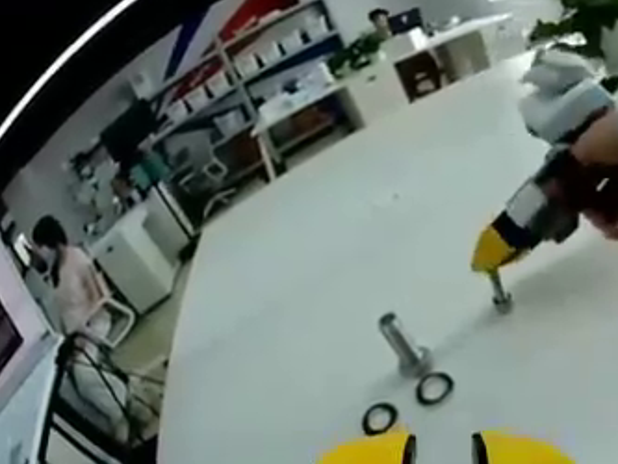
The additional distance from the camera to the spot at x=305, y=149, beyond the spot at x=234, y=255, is 404.5cm.
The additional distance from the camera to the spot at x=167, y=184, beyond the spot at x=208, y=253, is 359.0cm.
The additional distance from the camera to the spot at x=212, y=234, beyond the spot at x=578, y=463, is 97.7cm.
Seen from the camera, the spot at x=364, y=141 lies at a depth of 108.2cm.
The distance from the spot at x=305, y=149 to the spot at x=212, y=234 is 391.9cm.
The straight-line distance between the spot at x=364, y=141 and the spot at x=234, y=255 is 48.3cm.
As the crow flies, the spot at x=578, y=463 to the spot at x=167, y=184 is 488.9cm.
